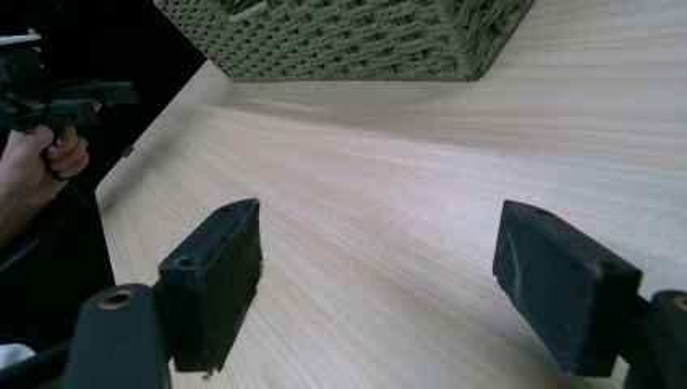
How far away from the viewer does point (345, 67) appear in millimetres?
257

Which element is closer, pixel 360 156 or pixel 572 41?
pixel 572 41

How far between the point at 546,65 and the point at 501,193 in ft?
0.233

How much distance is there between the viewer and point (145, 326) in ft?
0.184

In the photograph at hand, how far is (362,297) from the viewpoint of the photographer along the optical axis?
0.498 feet

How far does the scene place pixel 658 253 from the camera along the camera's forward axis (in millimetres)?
99

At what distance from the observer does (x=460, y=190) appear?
0.152m

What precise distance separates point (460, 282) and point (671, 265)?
5.9cm

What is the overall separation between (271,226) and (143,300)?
0.528 feet

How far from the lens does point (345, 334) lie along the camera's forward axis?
146mm

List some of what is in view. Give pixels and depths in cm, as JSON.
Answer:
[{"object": "basket", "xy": [349, 41], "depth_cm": 22.9}]

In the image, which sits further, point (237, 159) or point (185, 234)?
point (237, 159)

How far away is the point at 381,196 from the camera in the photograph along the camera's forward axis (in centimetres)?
17.8

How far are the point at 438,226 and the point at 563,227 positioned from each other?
0.072m

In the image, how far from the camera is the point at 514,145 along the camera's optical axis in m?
0.148

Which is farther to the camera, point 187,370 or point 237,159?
point 237,159

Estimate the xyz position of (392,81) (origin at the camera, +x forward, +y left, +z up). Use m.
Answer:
(0.233, -0.033, 0.075)

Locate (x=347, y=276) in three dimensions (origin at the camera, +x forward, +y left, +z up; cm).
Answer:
(16.3, -0.2, -3.8)
